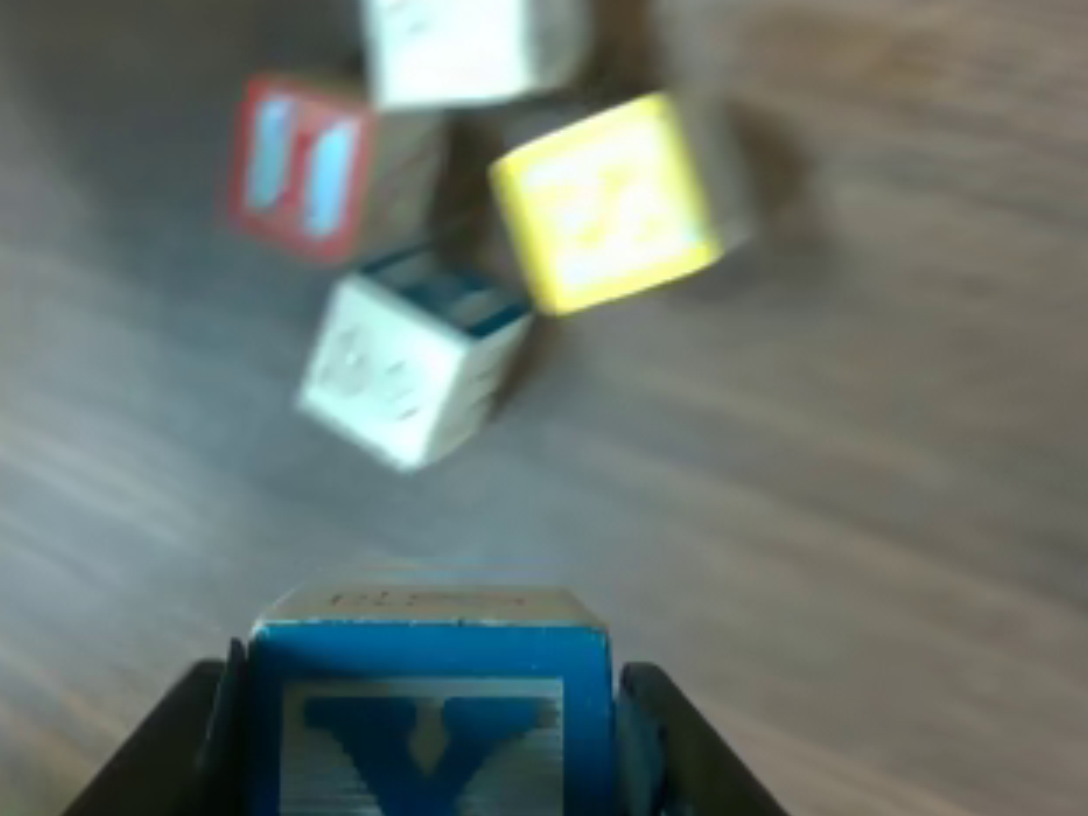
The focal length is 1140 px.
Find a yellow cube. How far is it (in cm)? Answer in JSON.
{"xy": [627, 187], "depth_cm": 18.6}
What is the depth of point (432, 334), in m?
0.21
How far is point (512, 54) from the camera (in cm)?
19.1
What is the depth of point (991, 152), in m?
0.19
